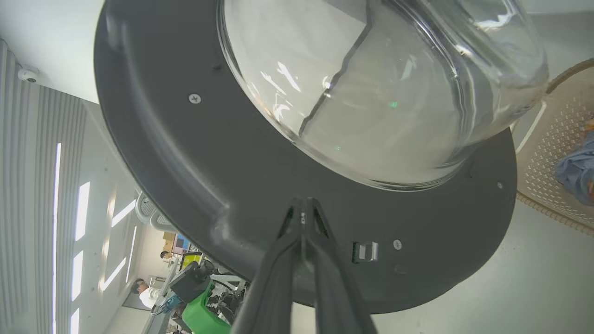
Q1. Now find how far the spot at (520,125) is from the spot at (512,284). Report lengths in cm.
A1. roughly 29.4cm

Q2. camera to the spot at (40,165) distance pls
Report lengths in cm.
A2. 185.8cm or so.

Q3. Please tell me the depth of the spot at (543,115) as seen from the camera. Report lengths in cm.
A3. 35.5cm from the camera.

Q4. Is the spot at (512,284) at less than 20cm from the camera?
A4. No.

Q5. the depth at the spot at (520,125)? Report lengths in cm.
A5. The spot at (520,125) sits about 36.3cm away.

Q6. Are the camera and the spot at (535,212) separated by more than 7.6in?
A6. Yes.

